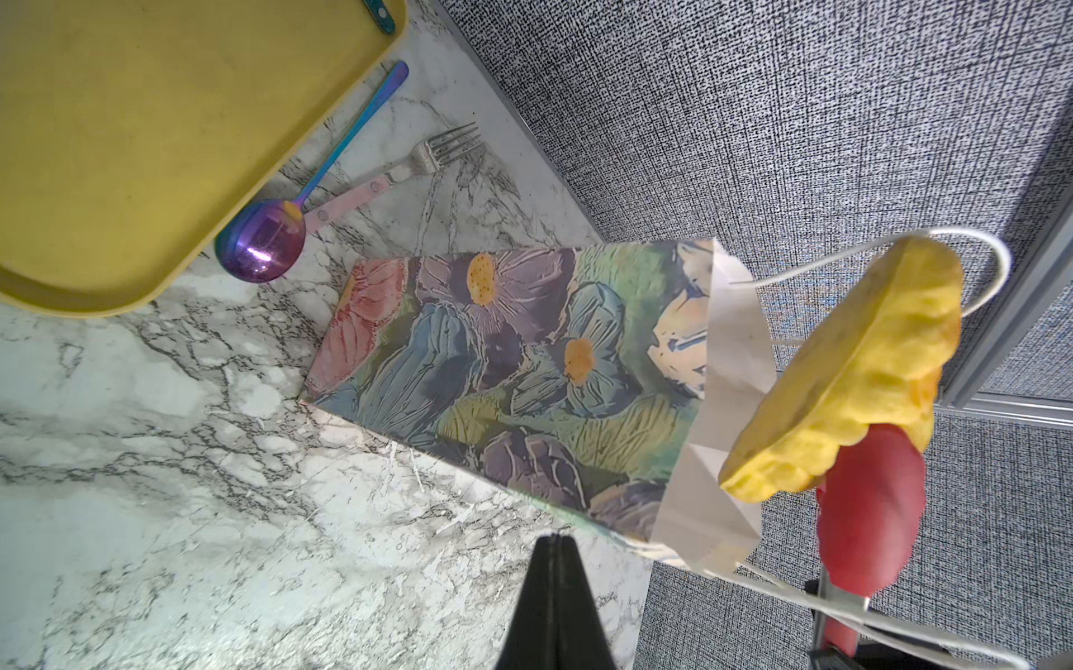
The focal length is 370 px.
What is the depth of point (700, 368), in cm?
12.3
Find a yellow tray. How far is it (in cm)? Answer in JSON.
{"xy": [162, 101], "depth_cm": 20.5}
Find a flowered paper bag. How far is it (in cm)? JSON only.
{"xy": [542, 366], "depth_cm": 15.7}
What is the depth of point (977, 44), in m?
0.280
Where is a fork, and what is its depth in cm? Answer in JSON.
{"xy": [445, 147], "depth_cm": 34.9}
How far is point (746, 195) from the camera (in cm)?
47.2
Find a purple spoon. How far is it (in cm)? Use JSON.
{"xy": [262, 238], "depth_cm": 23.4}
